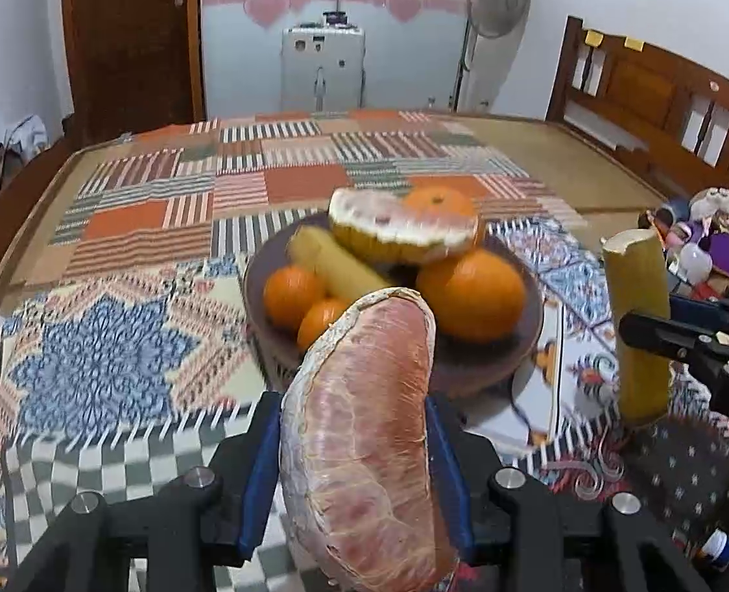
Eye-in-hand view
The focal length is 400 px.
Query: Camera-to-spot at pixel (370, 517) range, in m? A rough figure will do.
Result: Roughly 0.1 m
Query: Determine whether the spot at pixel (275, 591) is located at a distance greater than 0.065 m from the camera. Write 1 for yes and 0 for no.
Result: 1
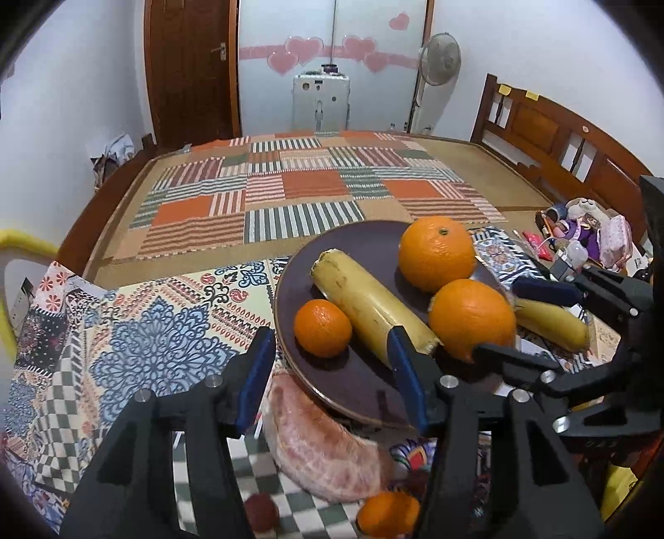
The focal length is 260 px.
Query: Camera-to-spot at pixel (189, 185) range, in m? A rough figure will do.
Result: Roughly 0.7 m
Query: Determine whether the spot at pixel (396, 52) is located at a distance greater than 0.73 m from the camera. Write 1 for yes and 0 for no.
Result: 1
